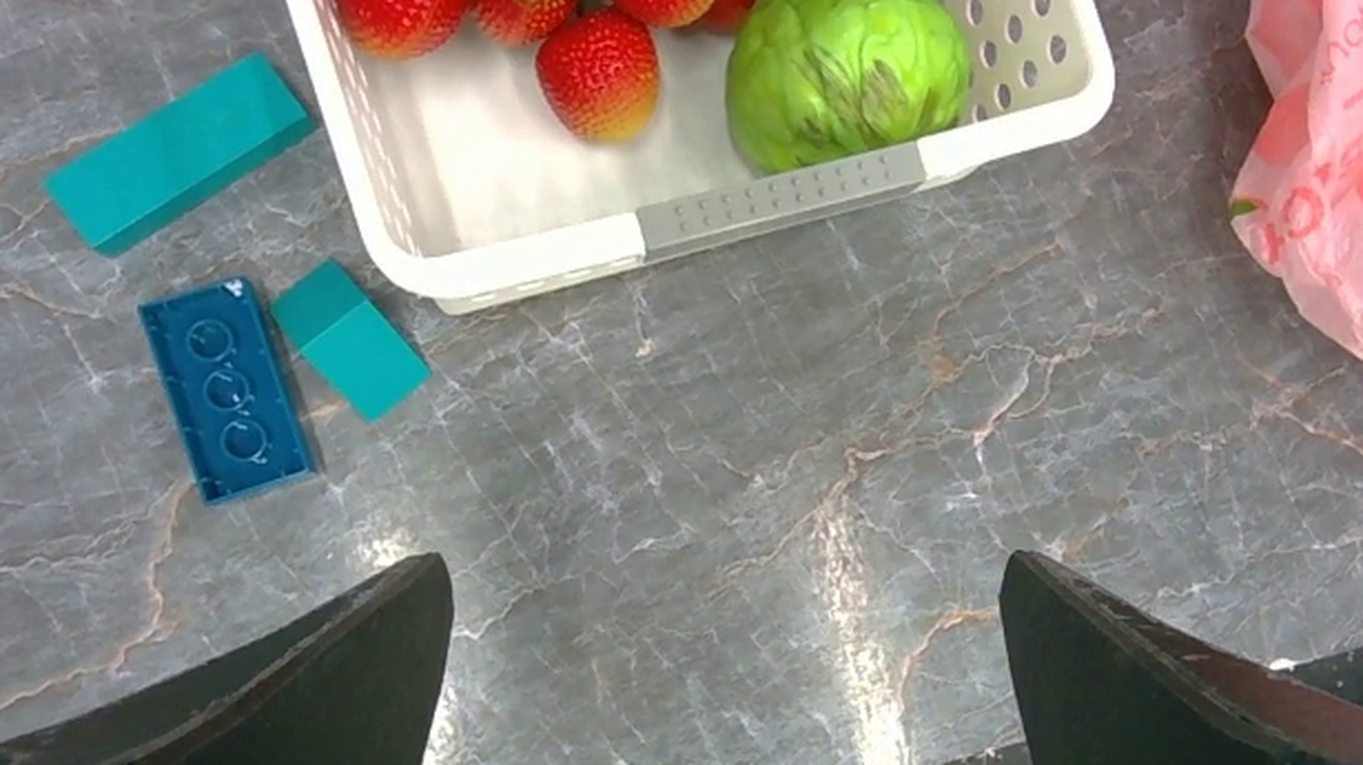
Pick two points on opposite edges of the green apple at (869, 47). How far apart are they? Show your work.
Actual size ≈ 6.9 cm
Edge pixels: (725, 85), (959, 24)
Size in pixels = √((959 - 725)² + (85 - 24)²) = 242 px
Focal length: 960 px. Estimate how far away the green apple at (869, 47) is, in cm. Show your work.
Distance from the camera = focal length · actual size / size in pixels = 960 · 6.9 / 242 = 27.4 cm
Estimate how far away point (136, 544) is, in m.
0.291
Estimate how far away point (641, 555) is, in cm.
31.9
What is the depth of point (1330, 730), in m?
0.081
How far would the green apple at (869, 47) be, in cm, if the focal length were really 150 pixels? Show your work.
Distance from the camera = focal length · actual size / size in pixels = 150 · 6.9 / 242 = 4.3 cm
